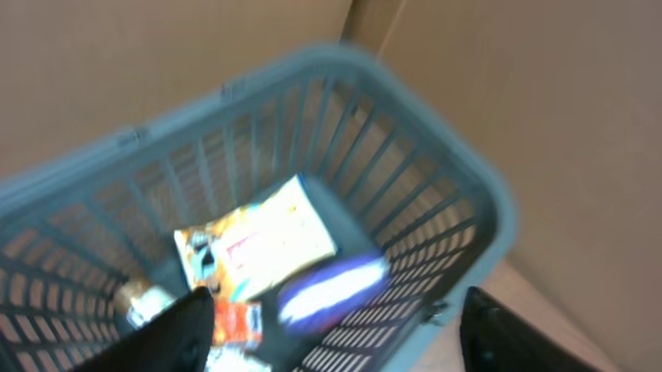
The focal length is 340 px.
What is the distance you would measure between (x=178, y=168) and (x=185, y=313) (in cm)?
30.9

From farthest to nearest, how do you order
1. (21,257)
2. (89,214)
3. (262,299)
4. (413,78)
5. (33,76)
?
(413,78)
(262,299)
(33,76)
(89,214)
(21,257)

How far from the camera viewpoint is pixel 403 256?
492mm

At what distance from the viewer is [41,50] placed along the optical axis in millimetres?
322

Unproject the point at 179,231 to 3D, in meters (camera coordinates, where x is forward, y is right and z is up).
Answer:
(0.446, -0.204, -0.060)

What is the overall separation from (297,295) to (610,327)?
0.544 metres

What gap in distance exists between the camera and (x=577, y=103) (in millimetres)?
422

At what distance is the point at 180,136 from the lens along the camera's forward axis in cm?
32.2

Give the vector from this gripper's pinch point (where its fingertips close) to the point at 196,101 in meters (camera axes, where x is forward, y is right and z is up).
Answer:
(0.230, -0.131, 0.116)

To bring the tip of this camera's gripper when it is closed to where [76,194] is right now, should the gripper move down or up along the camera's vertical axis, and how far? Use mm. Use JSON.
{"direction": "up", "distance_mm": 27}

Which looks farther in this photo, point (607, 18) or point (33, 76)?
point (607, 18)

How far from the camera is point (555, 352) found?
0.198 ft

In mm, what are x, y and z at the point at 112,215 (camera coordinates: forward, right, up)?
(331, -219, -28)

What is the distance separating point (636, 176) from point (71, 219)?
0.629 metres

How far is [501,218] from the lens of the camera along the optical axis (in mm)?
331

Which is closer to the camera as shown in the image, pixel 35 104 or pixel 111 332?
pixel 35 104

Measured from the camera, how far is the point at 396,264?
0.506m

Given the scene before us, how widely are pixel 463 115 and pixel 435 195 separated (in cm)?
20.7

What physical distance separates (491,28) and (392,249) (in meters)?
0.343

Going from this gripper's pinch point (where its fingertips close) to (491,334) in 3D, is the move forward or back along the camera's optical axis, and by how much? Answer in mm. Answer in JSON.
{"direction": "back", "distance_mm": 21}

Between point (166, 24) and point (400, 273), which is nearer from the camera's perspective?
point (166, 24)

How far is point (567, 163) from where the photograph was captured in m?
0.473

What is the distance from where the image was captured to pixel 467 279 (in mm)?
293

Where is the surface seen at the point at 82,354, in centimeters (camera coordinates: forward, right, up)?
(30.9, -23.3, -15.6)

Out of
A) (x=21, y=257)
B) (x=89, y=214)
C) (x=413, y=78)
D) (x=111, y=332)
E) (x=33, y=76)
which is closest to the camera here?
(x=21, y=257)

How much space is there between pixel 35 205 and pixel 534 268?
0.722m

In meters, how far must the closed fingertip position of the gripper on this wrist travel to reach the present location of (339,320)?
0.416
